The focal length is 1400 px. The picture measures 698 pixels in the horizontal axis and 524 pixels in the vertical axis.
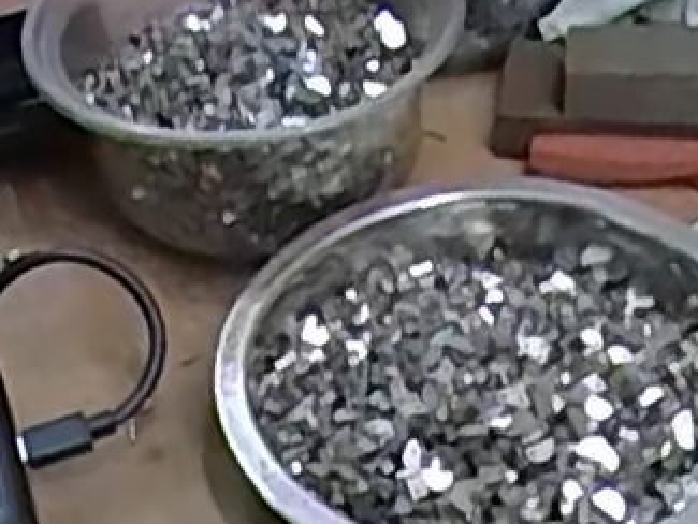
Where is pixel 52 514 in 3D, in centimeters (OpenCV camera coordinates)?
(-6.9, 5.9, 32.5)

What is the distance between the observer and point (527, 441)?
0.963 ft

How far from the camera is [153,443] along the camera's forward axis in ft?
1.117

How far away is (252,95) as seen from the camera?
1.137 ft

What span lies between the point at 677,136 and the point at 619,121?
1.7 cm

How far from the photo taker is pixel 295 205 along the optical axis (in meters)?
0.359

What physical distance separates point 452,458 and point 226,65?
0.396 feet

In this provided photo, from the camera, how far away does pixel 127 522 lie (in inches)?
12.77

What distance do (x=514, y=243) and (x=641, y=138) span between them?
5.5 centimetres

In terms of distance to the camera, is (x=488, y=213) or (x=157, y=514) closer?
(x=157, y=514)

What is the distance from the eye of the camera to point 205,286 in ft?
1.257

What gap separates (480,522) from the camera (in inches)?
11.40

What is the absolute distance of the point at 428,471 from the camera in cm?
29.3

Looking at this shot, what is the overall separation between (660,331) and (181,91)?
13.1 centimetres

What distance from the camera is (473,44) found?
430 millimetres

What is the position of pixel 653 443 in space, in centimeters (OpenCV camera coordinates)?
(6.5, 3.9, 30.7)

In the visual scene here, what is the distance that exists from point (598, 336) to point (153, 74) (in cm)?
13.2

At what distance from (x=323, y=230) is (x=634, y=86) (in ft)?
0.331

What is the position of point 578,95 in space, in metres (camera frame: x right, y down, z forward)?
(0.063, -0.046, 0.392)

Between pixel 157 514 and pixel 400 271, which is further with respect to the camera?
pixel 400 271
